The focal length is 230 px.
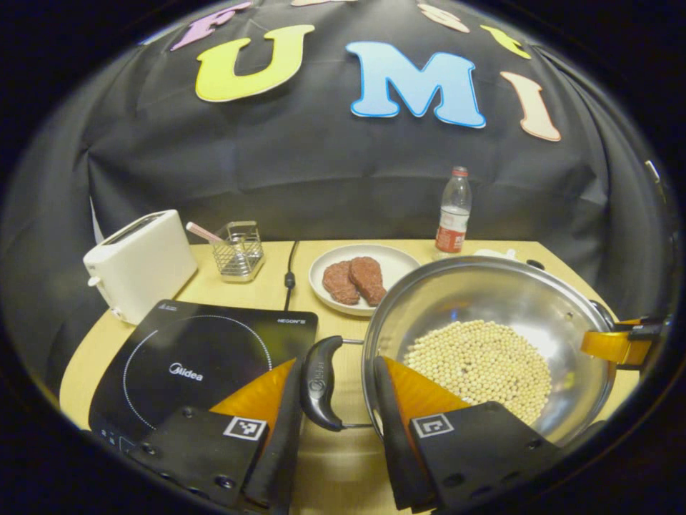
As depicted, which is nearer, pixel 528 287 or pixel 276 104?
pixel 528 287

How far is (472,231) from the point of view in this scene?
0.58 metres

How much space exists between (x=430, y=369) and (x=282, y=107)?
0.62 meters

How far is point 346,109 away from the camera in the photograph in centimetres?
43.4

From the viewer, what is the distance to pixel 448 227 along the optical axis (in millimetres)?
432

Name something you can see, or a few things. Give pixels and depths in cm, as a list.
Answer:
- pot (485, 336): 21.9 cm

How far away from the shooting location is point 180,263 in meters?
0.41

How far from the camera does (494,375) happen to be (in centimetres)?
16.8

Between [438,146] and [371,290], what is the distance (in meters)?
0.45

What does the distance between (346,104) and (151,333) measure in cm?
64.1

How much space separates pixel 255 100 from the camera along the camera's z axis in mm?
399

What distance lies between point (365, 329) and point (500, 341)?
19.9cm

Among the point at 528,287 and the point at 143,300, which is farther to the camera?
the point at 143,300

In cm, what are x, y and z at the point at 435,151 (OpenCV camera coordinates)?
(23.7, -30.6, 49.0)

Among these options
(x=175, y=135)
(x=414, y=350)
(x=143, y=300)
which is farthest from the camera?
(x=175, y=135)

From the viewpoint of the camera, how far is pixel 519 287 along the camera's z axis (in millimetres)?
229

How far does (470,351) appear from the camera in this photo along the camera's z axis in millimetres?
204

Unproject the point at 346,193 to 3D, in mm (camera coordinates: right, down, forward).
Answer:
(9, -182, 553)
